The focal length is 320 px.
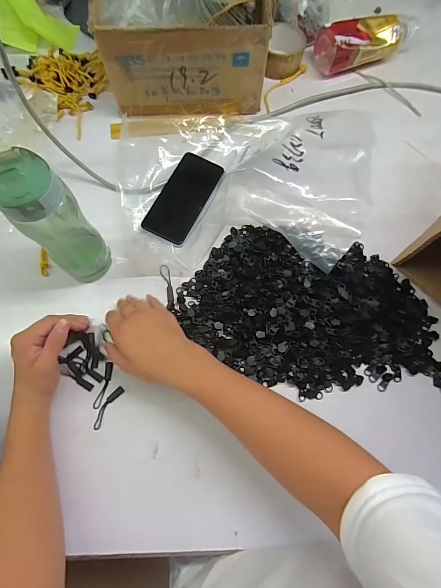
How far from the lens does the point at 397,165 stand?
557mm

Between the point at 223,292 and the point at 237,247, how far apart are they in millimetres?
79

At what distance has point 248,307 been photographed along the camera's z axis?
1.478 feet

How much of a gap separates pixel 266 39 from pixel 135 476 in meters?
0.62

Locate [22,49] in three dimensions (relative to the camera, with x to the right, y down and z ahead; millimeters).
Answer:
(-382, -472, 617)

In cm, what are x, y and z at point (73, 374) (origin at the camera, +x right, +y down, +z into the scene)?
(-19.9, 11.0, 43.3)

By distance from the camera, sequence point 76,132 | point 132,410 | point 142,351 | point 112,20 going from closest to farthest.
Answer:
point 142,351 < point 132,410 < point 112,20 < point 76,132

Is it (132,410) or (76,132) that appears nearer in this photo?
(132,410)

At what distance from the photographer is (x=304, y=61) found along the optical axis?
2.061 ft

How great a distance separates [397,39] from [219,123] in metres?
0.36

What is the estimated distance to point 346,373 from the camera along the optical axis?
17.22 inches

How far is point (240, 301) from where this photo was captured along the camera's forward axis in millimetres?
457

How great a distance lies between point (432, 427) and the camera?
419 mm

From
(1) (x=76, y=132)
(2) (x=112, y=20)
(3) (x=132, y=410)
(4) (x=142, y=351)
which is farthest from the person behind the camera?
(1) (x=76, y=132)

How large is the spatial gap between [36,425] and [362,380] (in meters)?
0.41

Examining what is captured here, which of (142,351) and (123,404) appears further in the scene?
(123,404)

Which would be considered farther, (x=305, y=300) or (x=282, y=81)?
(x=282, y=81)

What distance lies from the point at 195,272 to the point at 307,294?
168mm

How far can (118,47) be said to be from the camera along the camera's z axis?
46.1 centimetres

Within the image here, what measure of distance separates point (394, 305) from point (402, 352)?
0.07 metres

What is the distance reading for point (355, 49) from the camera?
1.879 feet

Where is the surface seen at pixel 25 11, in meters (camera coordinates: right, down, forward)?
(-0.371, -0.540, 0.611)

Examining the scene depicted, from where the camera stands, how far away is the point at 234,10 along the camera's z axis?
488mm
